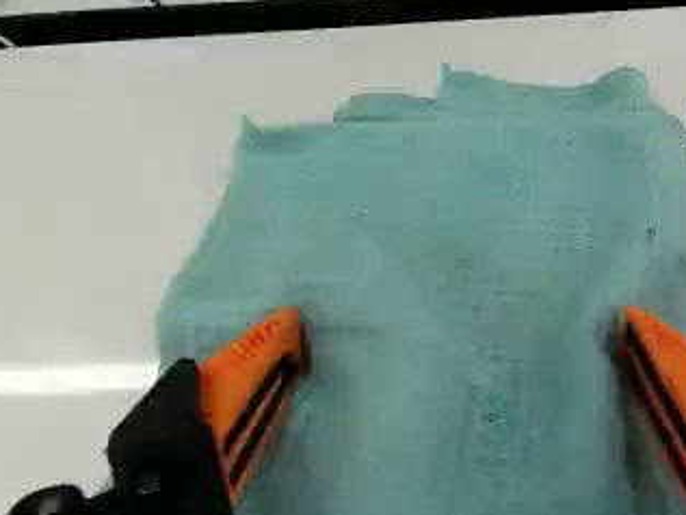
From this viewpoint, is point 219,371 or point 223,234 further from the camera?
point 223,234

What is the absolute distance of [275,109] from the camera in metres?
0.29

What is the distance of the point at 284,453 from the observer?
0.18 metres

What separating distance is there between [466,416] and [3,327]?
0.18 metres

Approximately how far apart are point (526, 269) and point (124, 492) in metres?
0.14

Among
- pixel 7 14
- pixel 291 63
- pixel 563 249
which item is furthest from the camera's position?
pixel 7 14

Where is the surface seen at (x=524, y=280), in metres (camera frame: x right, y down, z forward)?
(0.070, 0.009, 0.191)

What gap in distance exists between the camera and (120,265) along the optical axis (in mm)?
246

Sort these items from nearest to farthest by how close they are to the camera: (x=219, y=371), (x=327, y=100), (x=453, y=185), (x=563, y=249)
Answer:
1. (x=219, y=371)
2. (x=563, y=249)
3. (x=453, y=185)
4. (x=327, y=100)

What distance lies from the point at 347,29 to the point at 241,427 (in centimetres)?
25.6

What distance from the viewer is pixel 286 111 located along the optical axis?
0.942 feet

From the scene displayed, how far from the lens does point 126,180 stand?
273mm

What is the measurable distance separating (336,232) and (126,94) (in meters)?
0.17

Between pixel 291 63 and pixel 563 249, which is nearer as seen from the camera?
pixel 563 249

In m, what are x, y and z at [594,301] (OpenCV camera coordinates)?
(0.092, 0.017, 0.178)

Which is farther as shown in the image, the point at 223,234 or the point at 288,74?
the point at 288,74

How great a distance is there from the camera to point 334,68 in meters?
0.30

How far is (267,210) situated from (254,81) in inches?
4.28

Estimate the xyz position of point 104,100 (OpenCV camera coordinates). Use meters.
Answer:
(-0.126, -0.086, 0.309)

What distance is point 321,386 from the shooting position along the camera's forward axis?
186 mm

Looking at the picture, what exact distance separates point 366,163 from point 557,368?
0.403ft

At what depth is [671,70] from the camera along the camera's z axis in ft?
0.85

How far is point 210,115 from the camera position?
29.3cm
